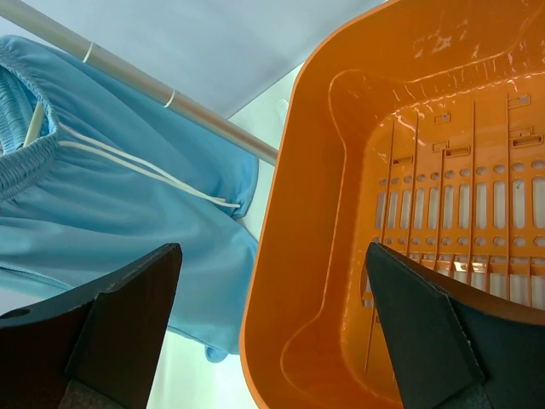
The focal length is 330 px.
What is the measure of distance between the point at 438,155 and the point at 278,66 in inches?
17.01

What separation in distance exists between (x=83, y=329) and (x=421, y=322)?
0.090 meters

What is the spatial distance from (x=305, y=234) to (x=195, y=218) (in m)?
0.216

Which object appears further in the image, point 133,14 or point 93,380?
point 133,14

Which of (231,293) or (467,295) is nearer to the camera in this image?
(467,295)

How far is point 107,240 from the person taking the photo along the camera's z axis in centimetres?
40.1

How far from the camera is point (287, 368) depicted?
12.08 inches

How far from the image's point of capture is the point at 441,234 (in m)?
0.357

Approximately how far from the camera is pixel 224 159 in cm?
62.7

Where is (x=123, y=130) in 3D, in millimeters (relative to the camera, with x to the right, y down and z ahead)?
(-229, -116, 499)

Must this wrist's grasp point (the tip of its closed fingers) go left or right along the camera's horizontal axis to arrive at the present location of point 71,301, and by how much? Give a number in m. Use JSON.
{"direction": "left", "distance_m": 0.049}

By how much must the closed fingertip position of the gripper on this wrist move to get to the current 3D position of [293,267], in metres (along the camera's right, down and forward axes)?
(0.020, 0.042, 0.200)

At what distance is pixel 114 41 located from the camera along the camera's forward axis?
0.627 m

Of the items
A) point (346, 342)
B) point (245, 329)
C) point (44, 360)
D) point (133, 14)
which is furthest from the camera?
point (133, 14)

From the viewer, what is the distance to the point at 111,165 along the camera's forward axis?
1.486 ft

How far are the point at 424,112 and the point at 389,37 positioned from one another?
0.363ft

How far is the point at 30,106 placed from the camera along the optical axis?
1.443 ft

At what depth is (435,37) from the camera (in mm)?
336

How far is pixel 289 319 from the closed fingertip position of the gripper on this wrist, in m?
0.209

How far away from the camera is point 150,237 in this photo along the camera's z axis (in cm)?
44.9

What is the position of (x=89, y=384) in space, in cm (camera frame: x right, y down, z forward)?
(-4.4, 4.2, 7.9)

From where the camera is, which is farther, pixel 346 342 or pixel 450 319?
pixel 346 342

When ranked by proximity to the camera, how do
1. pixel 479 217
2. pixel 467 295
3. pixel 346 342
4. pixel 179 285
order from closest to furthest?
1. pixel 467 295
2. pixel 479 217
3. pixel 346 342
4. pixel 179 285

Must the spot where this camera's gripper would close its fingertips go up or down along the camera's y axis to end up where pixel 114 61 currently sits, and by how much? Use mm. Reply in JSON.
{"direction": "up", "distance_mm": 164}

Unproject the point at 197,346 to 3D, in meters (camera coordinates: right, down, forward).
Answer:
(-0.137, 0.243, 0.584)

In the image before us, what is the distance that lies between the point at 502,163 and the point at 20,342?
0.401 metres

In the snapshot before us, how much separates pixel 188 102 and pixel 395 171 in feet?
0.870
